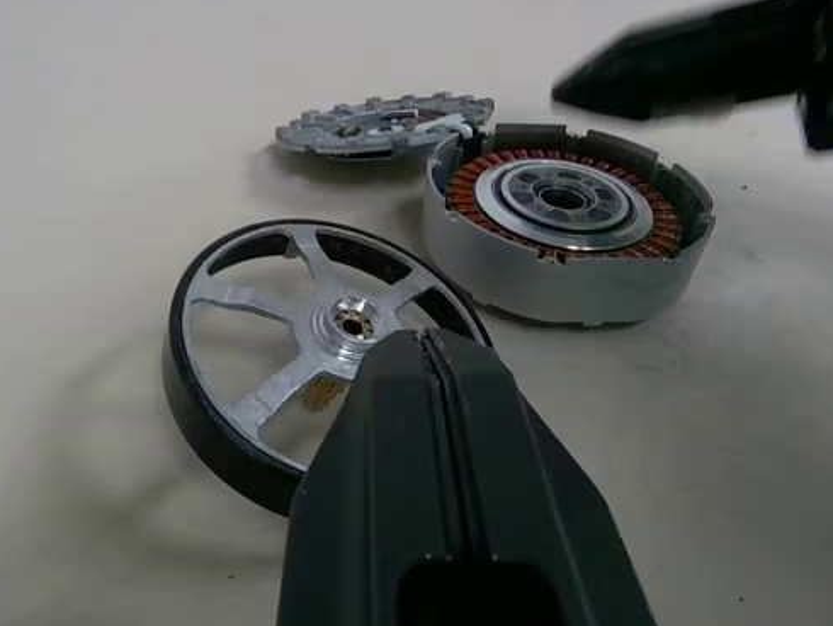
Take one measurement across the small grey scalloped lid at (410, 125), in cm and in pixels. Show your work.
True span ≈ 7.8 cm
Edges: (275, 136), (489, 120)
Span in pixels = sqrt((489 - 275)^2 + (136 - 120)^2) = 215 px
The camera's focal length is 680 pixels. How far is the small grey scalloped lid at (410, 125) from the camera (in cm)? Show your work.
Depth = focal length * true span / span in pixels = 680 * 7.8 / 215 = 24.7 cm
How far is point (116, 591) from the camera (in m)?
0.120
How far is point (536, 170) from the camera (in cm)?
22.2
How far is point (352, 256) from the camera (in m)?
0.179
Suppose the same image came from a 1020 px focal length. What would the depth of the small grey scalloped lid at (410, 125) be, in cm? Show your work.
Depth = focal length * true span / span in pixels = 1020 * 7.8 / 215 = 37.0 cm
